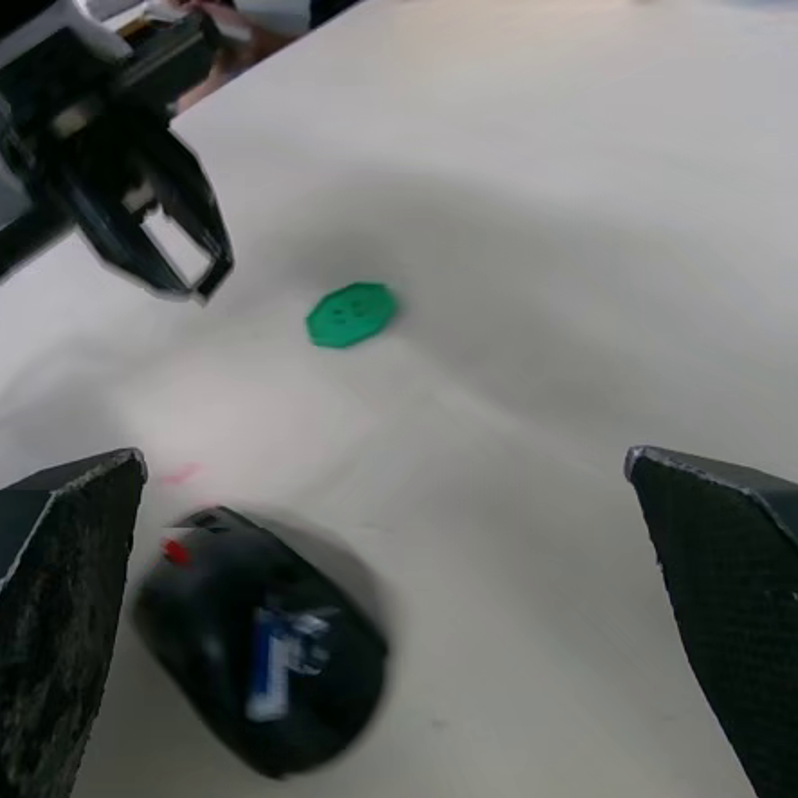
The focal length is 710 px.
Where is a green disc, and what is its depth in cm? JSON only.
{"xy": [352, 316], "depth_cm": 34.8}
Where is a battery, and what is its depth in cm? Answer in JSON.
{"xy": [276, 658], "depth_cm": 21.4}
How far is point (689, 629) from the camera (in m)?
0.09
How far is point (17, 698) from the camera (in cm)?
6.2
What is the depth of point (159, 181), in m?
0.23
